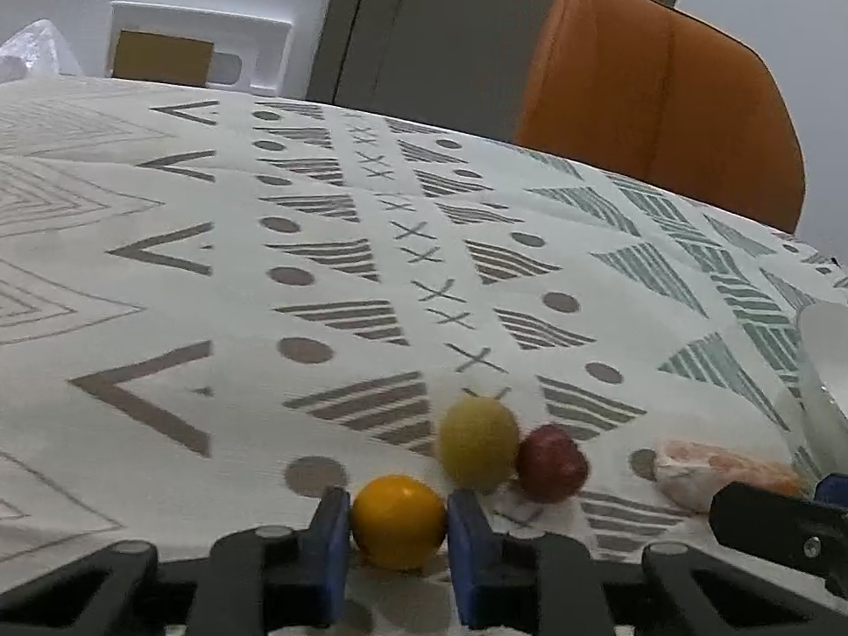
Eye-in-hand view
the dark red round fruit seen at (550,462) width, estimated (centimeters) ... 2.2
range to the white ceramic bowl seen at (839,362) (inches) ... 12.3
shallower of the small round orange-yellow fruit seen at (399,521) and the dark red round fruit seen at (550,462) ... small round orange-yellow fruit
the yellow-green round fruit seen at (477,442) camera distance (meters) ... 0.191
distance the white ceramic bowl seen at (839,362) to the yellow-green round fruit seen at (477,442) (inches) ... 10.1
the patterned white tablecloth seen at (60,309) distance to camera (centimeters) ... 20.2
